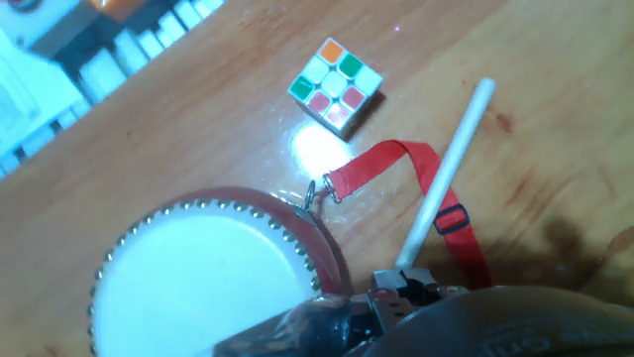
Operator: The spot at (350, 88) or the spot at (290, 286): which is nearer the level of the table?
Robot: the spot at (350, 88)
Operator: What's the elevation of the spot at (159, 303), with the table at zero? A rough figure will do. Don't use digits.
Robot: twelve centimetres
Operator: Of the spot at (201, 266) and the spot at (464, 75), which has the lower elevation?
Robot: the spot at (464, 75)
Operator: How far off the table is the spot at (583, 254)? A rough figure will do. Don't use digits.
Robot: zero centimetres
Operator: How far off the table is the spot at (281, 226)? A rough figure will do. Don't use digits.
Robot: eleven centimetres
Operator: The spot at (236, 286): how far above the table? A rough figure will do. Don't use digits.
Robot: twelve centimetres
